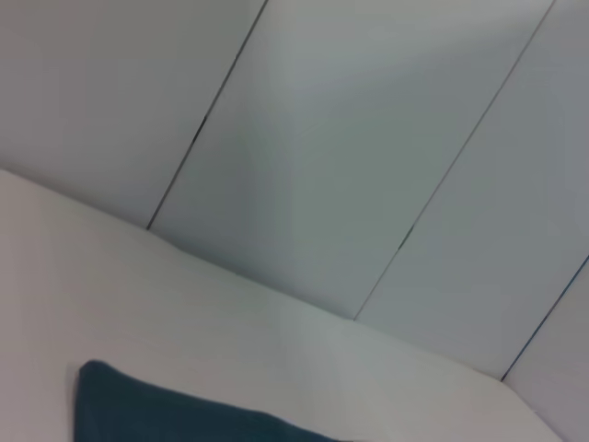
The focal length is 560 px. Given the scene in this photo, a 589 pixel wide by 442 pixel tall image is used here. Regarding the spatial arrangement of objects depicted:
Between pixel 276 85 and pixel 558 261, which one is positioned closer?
pixel 276 85

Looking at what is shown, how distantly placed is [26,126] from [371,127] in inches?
19.40

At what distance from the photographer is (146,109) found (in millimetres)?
778

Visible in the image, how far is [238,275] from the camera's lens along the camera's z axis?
870 millimetres

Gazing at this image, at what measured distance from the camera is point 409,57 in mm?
856

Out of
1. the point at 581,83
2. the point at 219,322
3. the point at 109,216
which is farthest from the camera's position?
the point at 581,83

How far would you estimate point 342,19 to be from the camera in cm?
80.9

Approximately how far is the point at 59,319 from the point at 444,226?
26.65 inches

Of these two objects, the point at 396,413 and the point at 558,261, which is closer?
the point at 396,413

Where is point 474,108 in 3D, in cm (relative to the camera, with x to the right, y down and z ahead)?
(30.2, -19.0, 91.6)

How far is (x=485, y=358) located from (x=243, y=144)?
66.5cm

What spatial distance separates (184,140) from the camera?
0.806 meters

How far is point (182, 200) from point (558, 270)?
74.2 cm

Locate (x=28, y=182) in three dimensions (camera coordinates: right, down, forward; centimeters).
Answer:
(-34.7, -5.6, 75.6)

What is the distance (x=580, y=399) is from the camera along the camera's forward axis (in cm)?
101.9

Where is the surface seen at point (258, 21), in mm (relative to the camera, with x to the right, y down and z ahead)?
(-41, -281, 779)

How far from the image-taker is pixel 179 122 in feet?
2.612

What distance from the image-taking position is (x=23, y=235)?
62.3cm

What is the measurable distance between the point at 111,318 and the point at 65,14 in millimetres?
404

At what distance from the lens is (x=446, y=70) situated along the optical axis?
88.0 centimetres

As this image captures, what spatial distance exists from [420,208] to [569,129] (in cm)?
30.2

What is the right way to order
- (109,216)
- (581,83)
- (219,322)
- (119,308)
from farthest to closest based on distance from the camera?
(581,83), (109,216), (219,322), (119,308)

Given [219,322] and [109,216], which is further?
[109,216]
